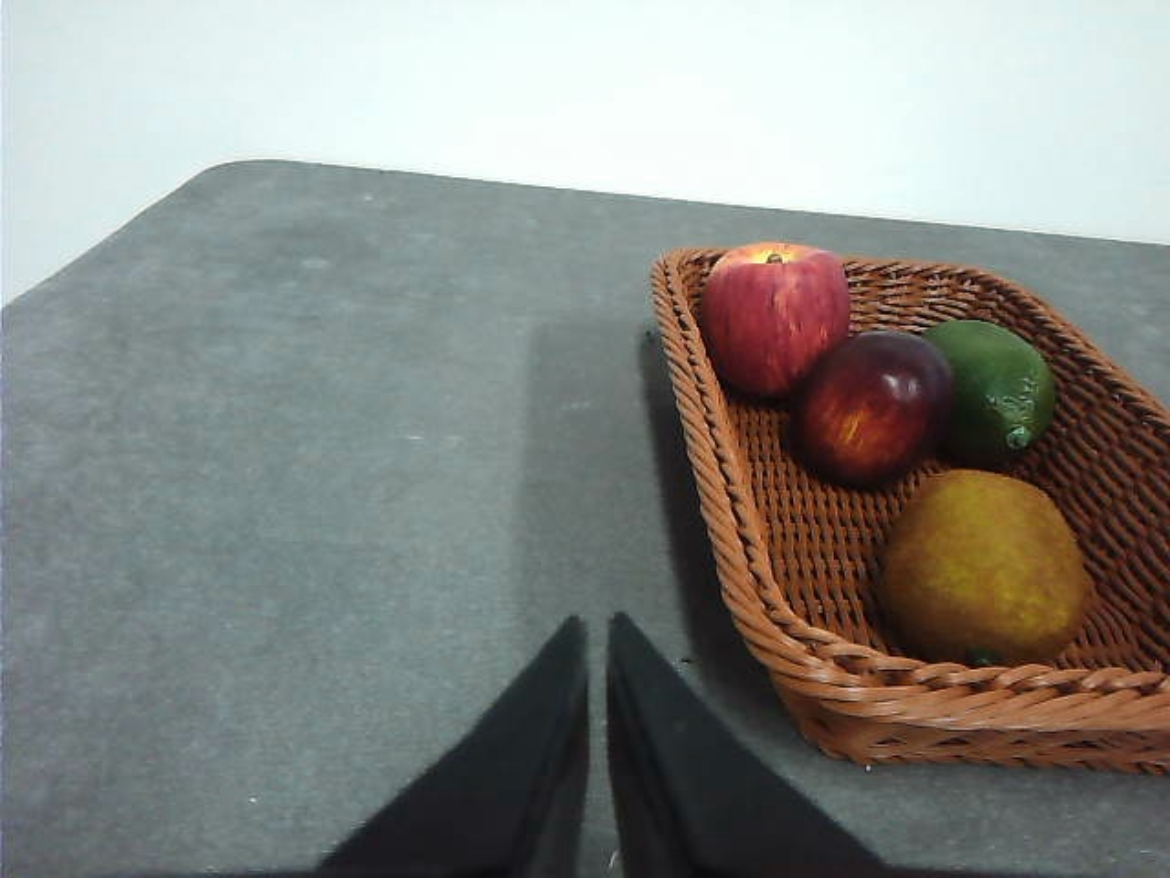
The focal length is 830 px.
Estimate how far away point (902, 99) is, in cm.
67.6
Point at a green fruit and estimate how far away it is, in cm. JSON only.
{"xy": [1006, 394], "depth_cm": 34.3}
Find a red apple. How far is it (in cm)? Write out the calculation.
Pixel: (774, 310)
Edges: (775, 242), (775, 396)
Span in pixels = 396 - 242 = 154 px
Real span ≈ 7.3 cm
Depth = focal length × real span / span in pixels = 830 × 7.3 / 154 = 39.3 cm
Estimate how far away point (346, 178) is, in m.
0.674
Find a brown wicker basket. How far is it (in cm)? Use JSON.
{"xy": [794, 538], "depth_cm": 32.0}
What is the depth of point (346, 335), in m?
0.447
